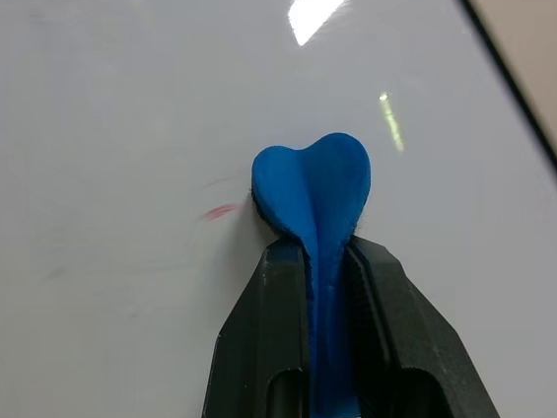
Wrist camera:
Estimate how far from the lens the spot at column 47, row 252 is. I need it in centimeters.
The spot at column 47, row 252 sits about 11.4 centimeters away.
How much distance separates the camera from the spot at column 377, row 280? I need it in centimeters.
The camera is 7.3 centimeters from the spot at column 377, row 280.
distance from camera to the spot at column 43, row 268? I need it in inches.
Depth: 4.5 inches.
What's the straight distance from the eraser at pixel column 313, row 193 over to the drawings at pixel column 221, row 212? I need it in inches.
roughly 1.2 inches
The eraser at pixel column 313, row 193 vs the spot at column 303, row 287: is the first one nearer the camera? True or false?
False
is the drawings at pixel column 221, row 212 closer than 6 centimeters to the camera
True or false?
False
